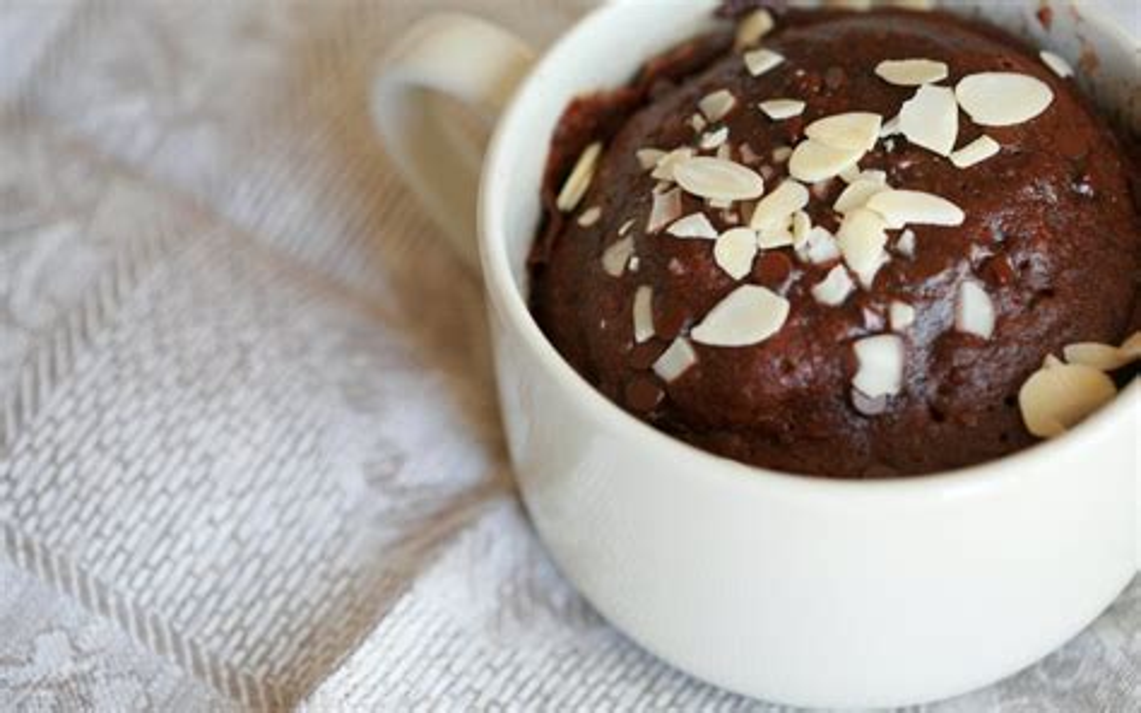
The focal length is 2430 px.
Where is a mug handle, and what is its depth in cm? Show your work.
Pixel: (439, 128)
Edges: (456, 15), (456, 251)
Size in the image = 251 − 15 = 236 px
Actual size ≈ 4.0 cm
Distance = focal length × actual size / size in the image = 2430 × 4.0 / 236 = 41.2 cm
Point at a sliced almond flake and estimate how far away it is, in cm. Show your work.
Pixel: (742, 319)
Edges: (692, 336), (788, 302)
Size in the image = √((788 − 692)² + (336 − 302)²) = 102 px
Actual size ≈ 1.5 cm
Distance = focal length × actual size / size in the image = 2430 × 1.5 / 102 = 35.7 cm
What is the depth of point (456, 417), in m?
0.42
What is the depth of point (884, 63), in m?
0.37
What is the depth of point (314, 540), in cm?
40.3
